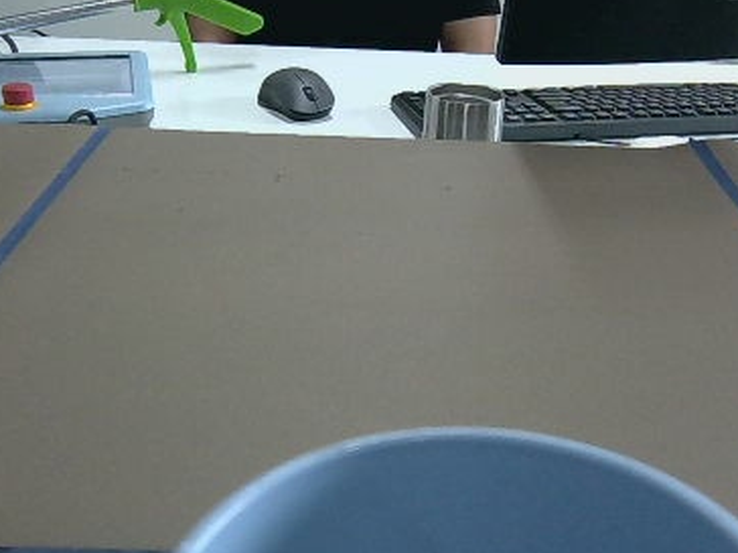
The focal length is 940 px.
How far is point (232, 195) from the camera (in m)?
0.534
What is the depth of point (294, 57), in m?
1.234
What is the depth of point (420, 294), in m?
0.437
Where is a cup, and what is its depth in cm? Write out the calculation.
Position in the image: (463, 112)
Endpoints: (425, 110), (502, 113)
Span in the image = sqrt((502 - 425)^2 + (113 - 110)^2) = 77 px
True span ≈ 5.5 cm
Distance = focal length * true span / span in the image = 940 * 5.5 / 77 = 67.1 cm
